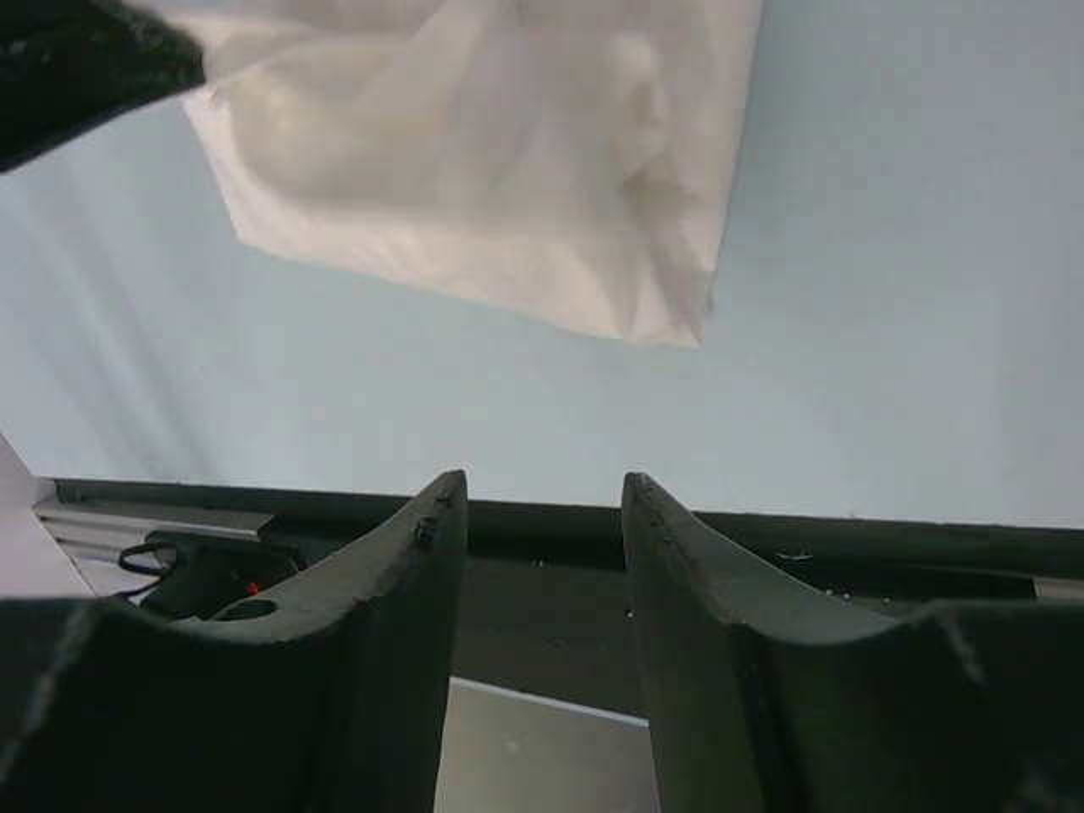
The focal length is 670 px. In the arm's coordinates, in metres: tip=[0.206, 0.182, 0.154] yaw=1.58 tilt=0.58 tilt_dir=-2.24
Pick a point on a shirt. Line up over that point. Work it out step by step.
Shirt: pixel (475, 151)
Where the gripper would land: (709, 293)
Error right in the image: about -0.068 m
Error up in the image: about 0.055 m
Image right, in the arm's axes = (cos(yaw), sin(yaw)) = (cos(1.58), sin(1.58)) = (-0.009, 1.000)
Image up, in the arm's axes = (-sin(yaw), cos(yaw)) = (-1.000, -0.009)
Move = error right * image right + error up * image up = -0.068 * (-0.009, 1.000) + 0.055 * (-1.000, -0.009) = (-0.054, -0.068) m
Target = tip + move = (0.206, 0.182) + (-0.054, -0.068) = (0.152, 0.114) m
Length of the move = sqrt((-0.054)^2 + (-0.068)^2) = 0.087 m
Lined up to begin with (within 0.02 m)? 0.087 >= 0.02, so no
